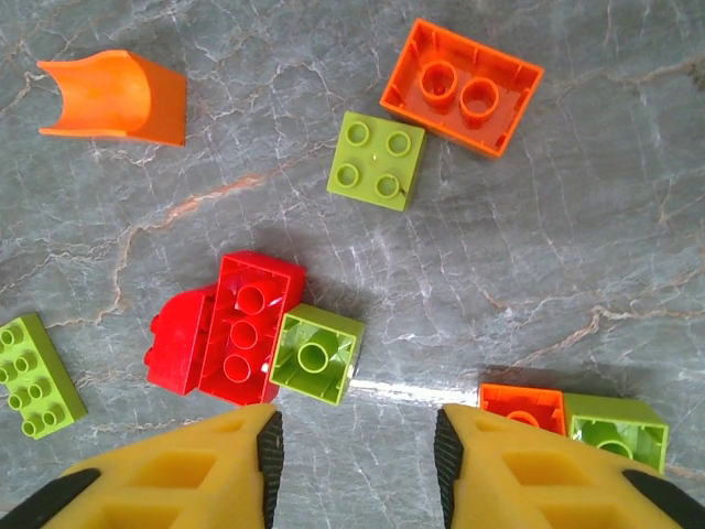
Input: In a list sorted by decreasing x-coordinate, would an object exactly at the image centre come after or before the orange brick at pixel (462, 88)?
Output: after
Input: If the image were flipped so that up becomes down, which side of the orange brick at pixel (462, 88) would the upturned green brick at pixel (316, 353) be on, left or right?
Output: left
